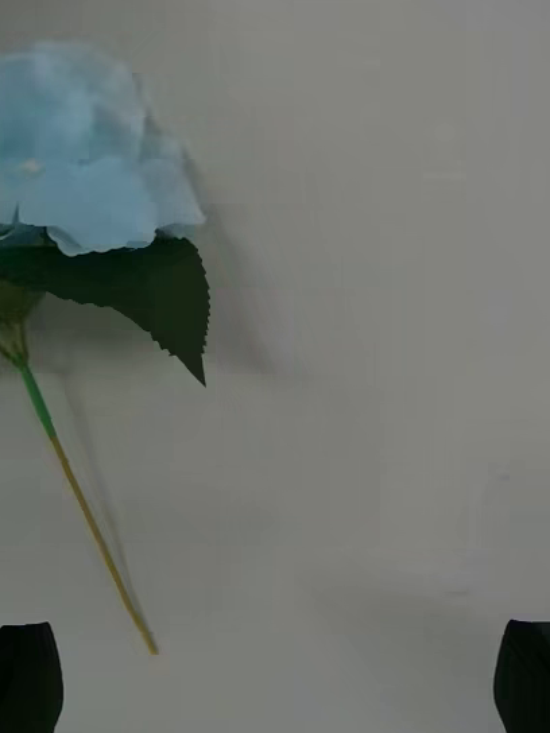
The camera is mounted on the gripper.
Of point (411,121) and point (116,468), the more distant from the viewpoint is point (116,468).
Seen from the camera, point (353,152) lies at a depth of 0.19 m.
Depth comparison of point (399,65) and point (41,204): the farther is point (399,65).
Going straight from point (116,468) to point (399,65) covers 0.20 m.
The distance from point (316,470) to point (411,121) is 0.14 m.
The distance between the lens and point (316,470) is 0.22 m.
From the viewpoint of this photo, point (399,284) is 0.20 m away.
